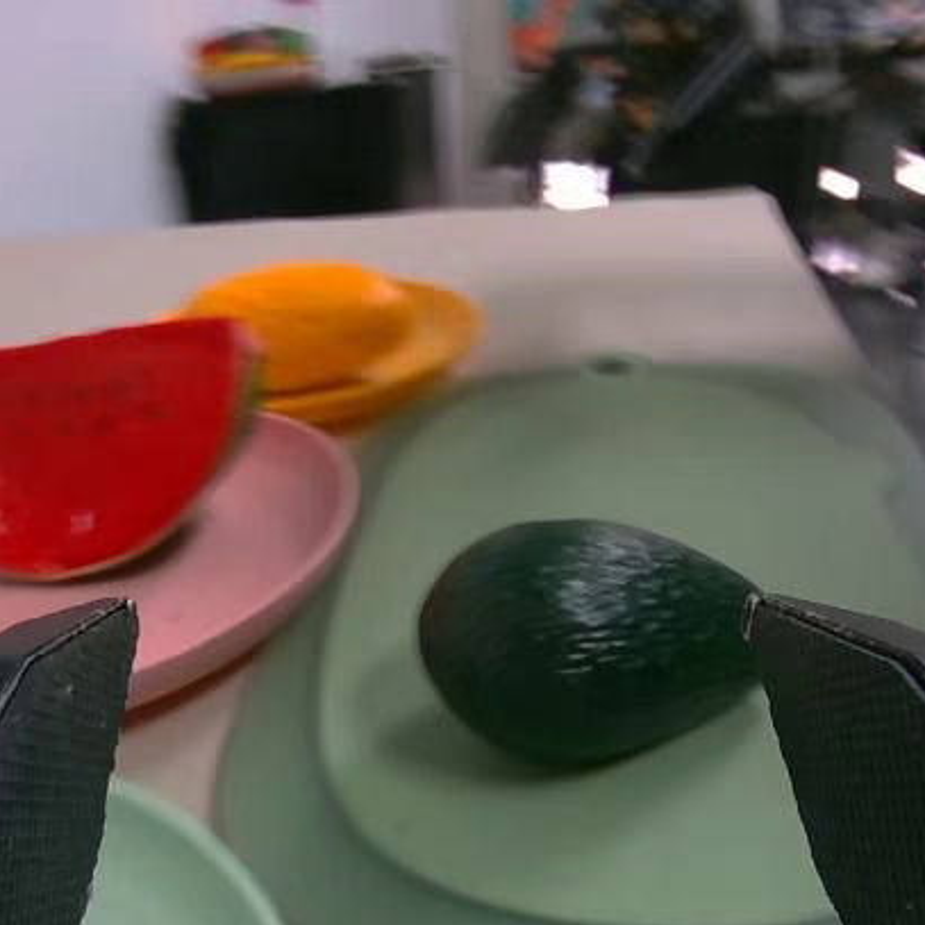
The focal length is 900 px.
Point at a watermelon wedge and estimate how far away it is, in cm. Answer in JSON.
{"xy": [51, 460], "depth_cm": 30.2}
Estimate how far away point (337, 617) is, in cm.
26.4
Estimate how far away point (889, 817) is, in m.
0.074
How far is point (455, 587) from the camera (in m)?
0.204
